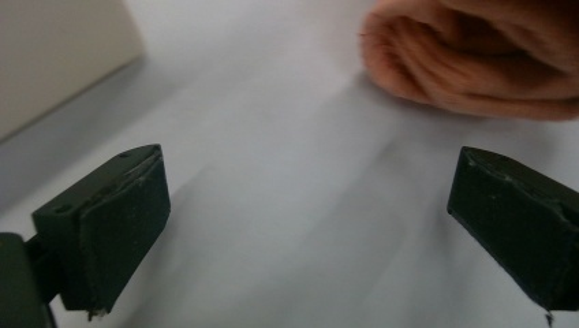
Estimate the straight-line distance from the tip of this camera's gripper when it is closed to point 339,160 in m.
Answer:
0.014

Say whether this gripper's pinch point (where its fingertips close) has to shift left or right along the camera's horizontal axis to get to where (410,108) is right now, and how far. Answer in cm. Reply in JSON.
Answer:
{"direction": "right", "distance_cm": 4.4}

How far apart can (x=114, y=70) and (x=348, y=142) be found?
101 mm

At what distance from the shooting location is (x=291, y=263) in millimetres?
100

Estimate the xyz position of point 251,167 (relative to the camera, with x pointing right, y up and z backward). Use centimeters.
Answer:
(-1.4, -0.1, -11.3)

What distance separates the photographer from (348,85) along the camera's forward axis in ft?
0.436

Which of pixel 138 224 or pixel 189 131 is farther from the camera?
pixel 189 131

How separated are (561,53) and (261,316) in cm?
11.9

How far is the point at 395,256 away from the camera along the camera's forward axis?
10.5cm

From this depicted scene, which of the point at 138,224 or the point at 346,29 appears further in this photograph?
the point at 346,29

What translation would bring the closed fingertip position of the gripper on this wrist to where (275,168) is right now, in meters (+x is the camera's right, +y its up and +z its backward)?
(-0.015, 0.006, 0.000)

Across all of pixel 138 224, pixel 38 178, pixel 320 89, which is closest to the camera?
pixel 138 224

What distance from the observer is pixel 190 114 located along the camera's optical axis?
119mm

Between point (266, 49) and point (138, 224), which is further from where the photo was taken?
point (266, 49)

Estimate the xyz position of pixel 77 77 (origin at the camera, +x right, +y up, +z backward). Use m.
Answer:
(-0.082, 0.034, -0.114)

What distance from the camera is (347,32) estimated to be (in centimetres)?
14.6

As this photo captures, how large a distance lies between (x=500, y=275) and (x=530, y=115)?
5.9 cm

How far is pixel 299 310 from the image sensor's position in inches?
3.73

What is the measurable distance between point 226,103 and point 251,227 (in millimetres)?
53

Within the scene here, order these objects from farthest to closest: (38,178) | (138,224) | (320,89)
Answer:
(320,89)
(38,178)
(138,224)

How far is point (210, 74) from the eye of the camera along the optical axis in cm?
12.7

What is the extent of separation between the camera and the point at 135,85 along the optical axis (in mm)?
121

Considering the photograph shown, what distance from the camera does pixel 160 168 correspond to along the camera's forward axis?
0.271 feet

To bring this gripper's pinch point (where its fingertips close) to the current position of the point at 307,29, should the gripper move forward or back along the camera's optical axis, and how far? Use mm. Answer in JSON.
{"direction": "forward", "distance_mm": 30}

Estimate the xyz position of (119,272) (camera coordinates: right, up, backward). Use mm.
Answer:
(-39, -25, -67)

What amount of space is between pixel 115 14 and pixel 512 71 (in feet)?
0.471

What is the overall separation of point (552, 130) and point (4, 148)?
0.739 feet
